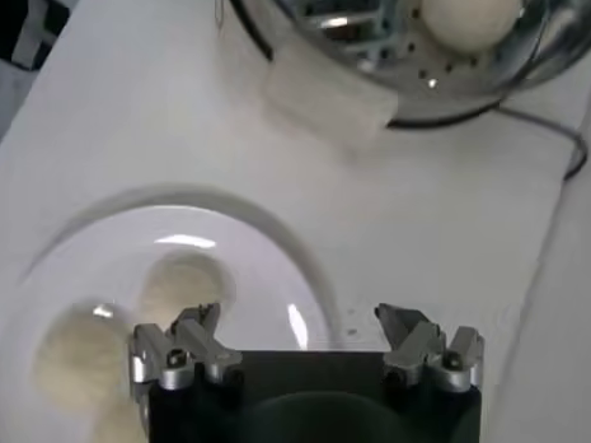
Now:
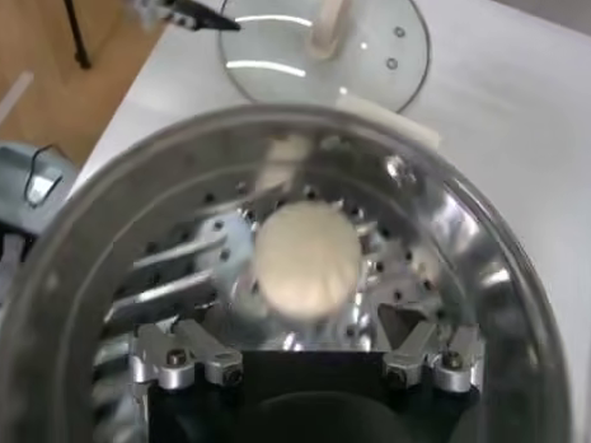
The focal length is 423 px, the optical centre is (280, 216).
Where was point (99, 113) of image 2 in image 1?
out of view
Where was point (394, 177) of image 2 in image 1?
out of view
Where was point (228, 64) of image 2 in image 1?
out of view
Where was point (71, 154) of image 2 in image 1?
out of view
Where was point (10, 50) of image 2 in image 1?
out of view
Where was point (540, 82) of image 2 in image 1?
out of view
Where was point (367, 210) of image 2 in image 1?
out of view
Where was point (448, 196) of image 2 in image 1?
out of view
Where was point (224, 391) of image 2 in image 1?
on the gripper
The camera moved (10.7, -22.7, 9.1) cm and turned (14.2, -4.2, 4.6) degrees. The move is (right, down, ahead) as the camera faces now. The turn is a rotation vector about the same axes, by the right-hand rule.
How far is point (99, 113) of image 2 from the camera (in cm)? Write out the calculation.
Match in image 1: out of view, so can't triangulate
Depth ≈ 133.9 cm
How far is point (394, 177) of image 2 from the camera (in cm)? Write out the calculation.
Match in image 1: out of view, so can't triangulate
Depth ≈ 28.7 cm
